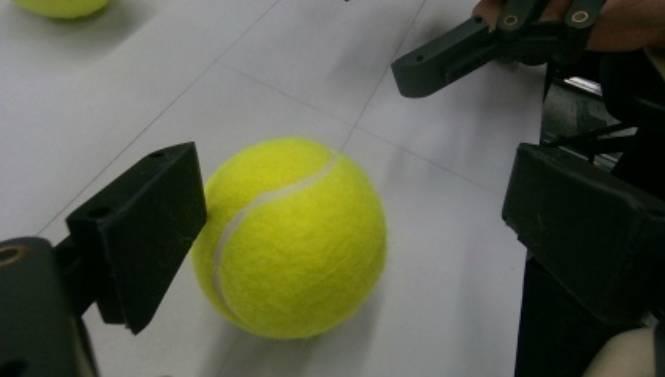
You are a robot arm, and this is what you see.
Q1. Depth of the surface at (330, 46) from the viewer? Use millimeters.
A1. The estimated depth of the surface at (330, 46) from the camera is 232 mm.

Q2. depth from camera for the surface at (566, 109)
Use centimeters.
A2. The surface at (566, 109) sits 147.0 cm from the camera.

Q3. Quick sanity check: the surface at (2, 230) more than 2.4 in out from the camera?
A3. yes

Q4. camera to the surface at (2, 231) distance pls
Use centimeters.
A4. The surface at (2, 231) lies at roughly 13.5 cm from the camera.

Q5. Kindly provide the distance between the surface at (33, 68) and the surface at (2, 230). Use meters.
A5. The real-world distance between the surface at (33, 68) and the surface at (2, 230) is approximately 0.094 m.

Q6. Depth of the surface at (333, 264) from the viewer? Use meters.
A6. The distance from the camera to the surface at (333, 264) is 0.094 m.

